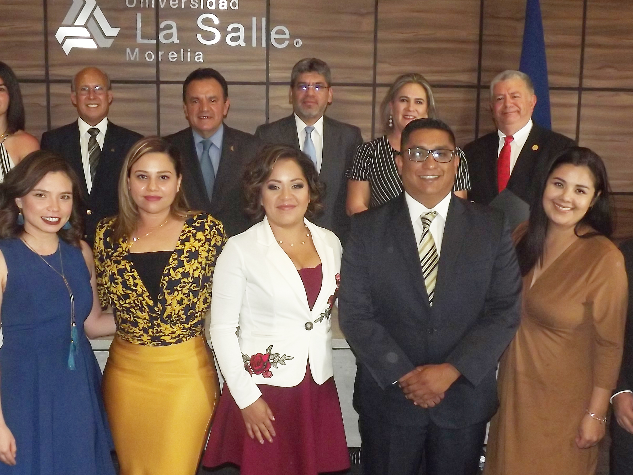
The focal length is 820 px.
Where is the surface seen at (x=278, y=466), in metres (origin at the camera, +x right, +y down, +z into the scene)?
(-0.13, 0.75, 2.66)

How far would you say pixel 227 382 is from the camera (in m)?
2.60

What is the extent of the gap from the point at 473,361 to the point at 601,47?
4.32 metres

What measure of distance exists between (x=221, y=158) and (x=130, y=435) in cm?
188

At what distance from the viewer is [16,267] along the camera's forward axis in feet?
8.19

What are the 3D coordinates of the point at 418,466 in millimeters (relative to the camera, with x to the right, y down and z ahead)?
(345, 776, 2777)

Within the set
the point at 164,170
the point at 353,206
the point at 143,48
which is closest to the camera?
the point at 164,170

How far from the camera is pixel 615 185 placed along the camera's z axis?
253 inches

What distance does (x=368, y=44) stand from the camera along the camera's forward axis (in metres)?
5.97

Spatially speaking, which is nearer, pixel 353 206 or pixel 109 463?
pixel 109 463

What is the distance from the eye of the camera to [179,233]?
266 centimetres

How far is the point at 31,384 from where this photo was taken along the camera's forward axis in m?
2.56

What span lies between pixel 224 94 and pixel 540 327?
211cm

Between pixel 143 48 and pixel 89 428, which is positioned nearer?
pixel 89 428

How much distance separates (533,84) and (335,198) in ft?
5.49

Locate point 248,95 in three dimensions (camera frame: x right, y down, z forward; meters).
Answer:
(-0.50, -1.02, 5.93)

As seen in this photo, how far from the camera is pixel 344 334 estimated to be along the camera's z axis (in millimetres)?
2669

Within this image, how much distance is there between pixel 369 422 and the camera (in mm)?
2784

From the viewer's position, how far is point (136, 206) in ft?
8.72

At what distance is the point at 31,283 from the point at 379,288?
3.65ft

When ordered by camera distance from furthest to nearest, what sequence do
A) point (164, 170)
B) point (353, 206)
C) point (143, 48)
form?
1. point (143, 48)
2. point (353, 206)
3. point (164, 170)

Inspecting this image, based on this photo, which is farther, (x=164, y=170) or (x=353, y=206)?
(x=353, y=206)

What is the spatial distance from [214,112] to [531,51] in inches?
106
